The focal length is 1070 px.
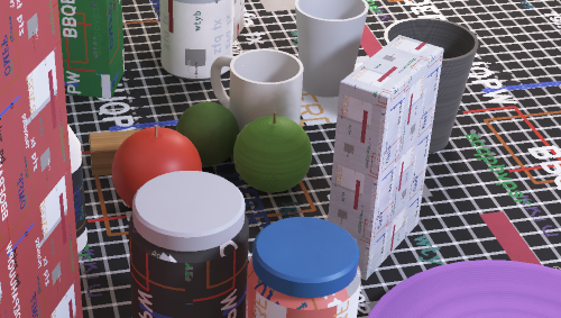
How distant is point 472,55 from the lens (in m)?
0.942

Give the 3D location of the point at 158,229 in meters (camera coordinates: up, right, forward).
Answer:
(-0.044, -0.076, 0.668)

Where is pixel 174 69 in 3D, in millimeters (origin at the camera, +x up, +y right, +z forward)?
(91, -107, 1080)

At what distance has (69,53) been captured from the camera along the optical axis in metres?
1.025

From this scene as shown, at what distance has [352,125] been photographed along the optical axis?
0.771 meters

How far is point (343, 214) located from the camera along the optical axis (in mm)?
815

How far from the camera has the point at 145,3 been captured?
1229 mm

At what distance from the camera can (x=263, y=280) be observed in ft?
2.075

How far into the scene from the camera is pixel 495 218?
91.1 centimetres

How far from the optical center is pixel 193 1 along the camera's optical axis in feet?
3.387

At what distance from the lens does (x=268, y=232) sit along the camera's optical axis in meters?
0.653
